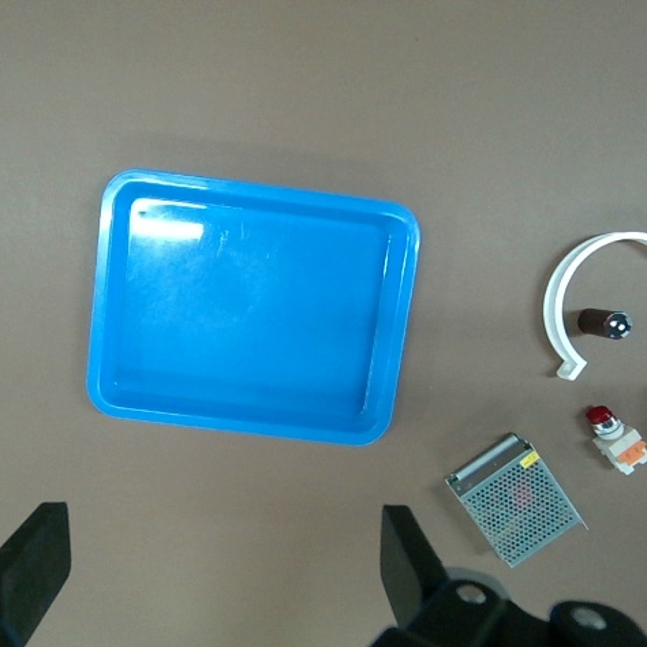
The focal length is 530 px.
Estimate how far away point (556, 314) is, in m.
0.58
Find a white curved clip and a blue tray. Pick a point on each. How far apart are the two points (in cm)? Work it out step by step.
White curved clip: at (552, 294), depth ≈ 58.5 cm
Blue tray: at (251, 303), depth ≈ 59.0 cm
Gap in the image plane ≈ 33.4 cm
Depth gap = 59.0 - 58.5 = 0.5 cm
Total distance = sqrt(gap in the image plane^2 + depth gap^2) = sqrt(33.4^2 + 0.5^2) = 33.4 cm
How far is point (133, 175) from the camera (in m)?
0.54
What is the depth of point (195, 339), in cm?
59.4
